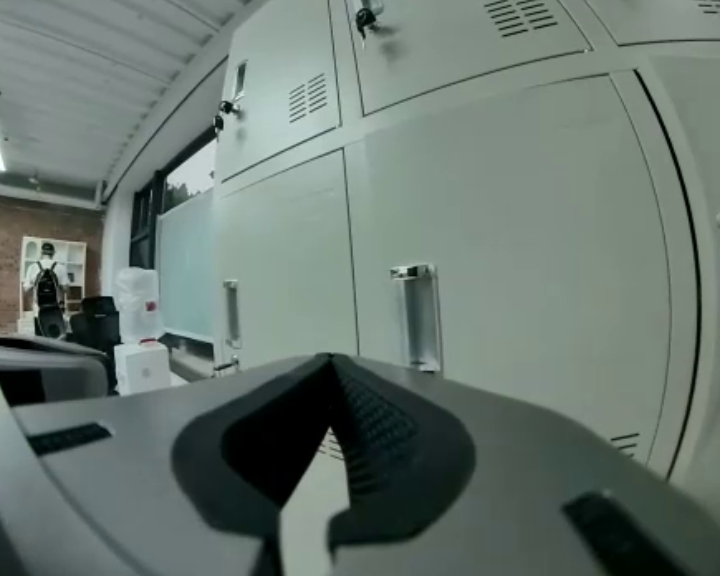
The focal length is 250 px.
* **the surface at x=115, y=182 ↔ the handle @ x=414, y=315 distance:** 4.368 m
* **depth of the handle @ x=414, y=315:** 0.239 m
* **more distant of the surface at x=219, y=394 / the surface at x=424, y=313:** The surface at x=424, y=313
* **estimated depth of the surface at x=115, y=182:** 2.380 m
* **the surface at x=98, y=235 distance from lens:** 2.847 m
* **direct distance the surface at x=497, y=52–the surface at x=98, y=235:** 5.262 m
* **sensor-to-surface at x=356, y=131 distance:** 0.251 m
